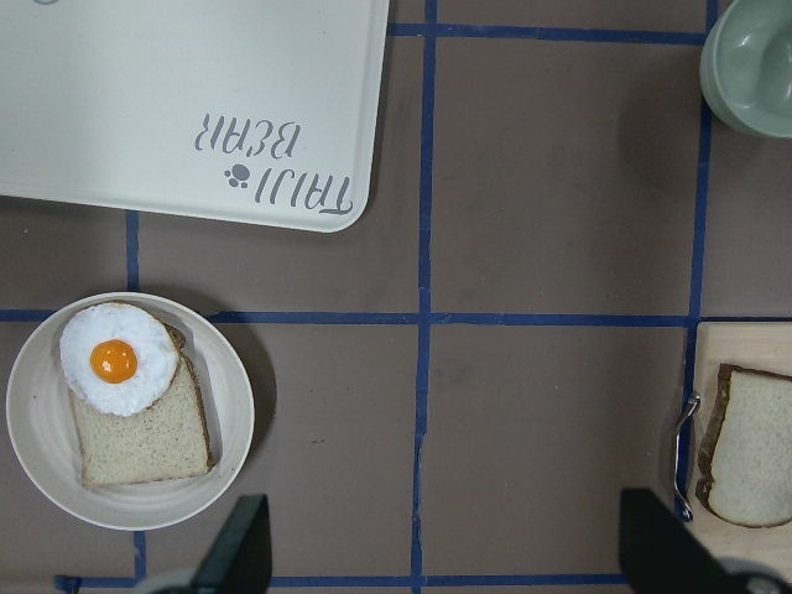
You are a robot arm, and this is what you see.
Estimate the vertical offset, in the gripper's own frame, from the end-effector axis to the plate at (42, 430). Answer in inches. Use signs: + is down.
4
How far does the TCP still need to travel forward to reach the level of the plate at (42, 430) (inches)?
12
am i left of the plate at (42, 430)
no
